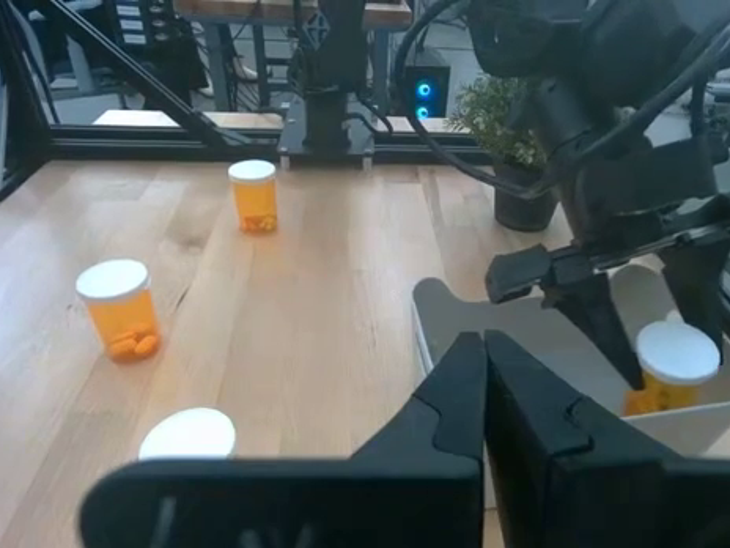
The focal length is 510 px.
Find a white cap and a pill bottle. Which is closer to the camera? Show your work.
White cap: at (677, 351), depth ≈ 30.2 cm
Pill bottle: at (110, 284), depth ≈ 35.2 cm
Compare the depths: 30.2 < 35.2
Closer: white cap
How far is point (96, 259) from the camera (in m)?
0.475
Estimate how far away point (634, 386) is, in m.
0.308
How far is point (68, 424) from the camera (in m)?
0.329
